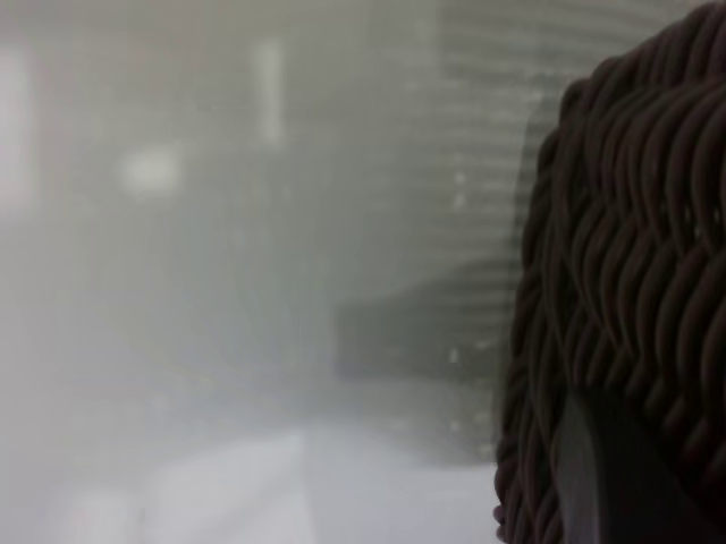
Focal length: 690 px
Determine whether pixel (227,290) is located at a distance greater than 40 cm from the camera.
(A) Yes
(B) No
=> (B)
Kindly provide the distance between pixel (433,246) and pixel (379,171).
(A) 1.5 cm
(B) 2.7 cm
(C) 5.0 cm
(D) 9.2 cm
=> (B)
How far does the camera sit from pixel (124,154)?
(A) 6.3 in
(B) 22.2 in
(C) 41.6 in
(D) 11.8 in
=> (A)
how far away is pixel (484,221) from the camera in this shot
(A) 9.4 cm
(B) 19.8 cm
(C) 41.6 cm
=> (B)
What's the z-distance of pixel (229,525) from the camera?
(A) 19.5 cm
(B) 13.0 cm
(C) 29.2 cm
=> (A)
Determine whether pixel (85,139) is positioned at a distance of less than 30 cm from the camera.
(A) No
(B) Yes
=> (B)
